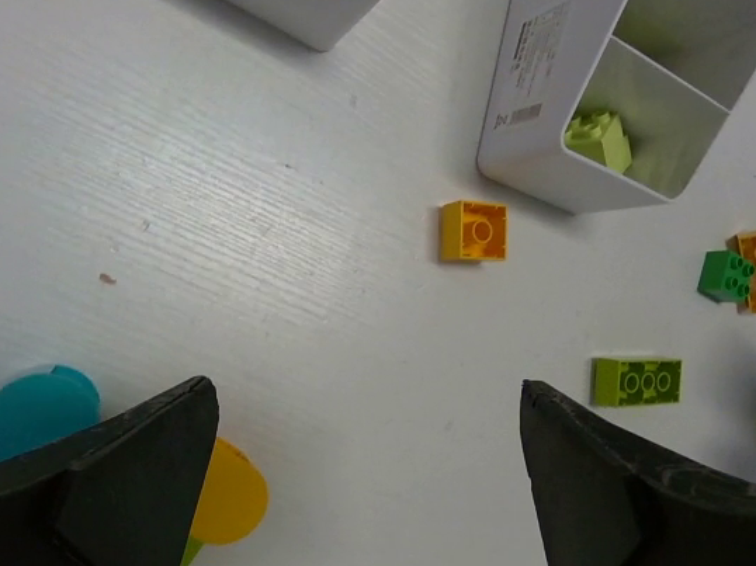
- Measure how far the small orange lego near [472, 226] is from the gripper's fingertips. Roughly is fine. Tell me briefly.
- 18 centimeters from the fingertips.
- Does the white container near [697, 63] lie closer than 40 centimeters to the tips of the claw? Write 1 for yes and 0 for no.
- 1
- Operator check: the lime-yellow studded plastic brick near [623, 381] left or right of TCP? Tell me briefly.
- My answer: right.
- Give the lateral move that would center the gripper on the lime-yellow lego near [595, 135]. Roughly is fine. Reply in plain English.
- 12 centimeters to the right to line up with the lime-yellow lego near [595, 135].
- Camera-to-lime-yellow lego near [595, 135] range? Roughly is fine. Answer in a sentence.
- It's about 30 centimeters away.
